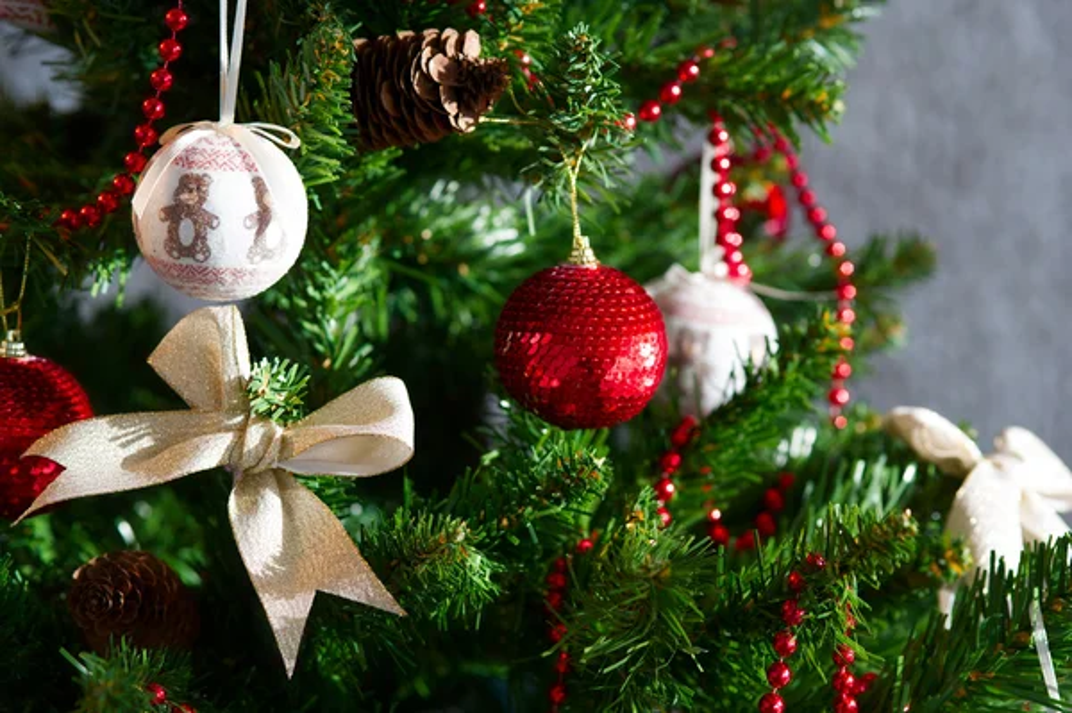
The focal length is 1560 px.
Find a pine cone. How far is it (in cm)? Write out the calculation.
Pixel: (422, 86)
Endpoints: (354, 102), (506, 67)
Size in pixels = √((506 - 354)² + (102 - 67)²) = 156 px
Real size ≈ 6.3 cm
Distance = focal length × real size / size in pixels = 1560 × 6.3 / 156 = 63.0 cm
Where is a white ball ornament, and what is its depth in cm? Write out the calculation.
Pixel: (220, 211)
Endpoints: (197, 124), (242, 299)
Size in pixels = √((242 - 197)² + (299 - 124)²) = 181 px
Real size ≈ 6.8 cm
Distance = focal length × real size / size in pixels = 1560 × 6.8 / 181 = 58.6 cm
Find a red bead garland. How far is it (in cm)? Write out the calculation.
Pixel: (842, 276)
Endpoints: (781, 136), (845, 426)
Size in pixels = √((845 - 781)² + (426 - 136)²) = 297 px
Real size ≈ 16.3 cm
Distance = focal length × real size / size in pixels = 1560 × 16.3 / 297 = 85.6 cm
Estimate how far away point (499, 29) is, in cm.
69.4
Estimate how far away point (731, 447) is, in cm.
74.0
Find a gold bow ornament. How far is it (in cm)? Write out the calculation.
Pixel: (256, 467)
Endpoints: (70, 424), (402, 613)
Size in pixels = √((402 - 70)² + (613 - 424)²) = 382 px
Real size ≈ 15.1 cm
Distance = focal length × real size / size in pixels = 1560 × 15.1 / 382 = 61.7 cm
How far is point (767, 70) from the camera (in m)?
0.745
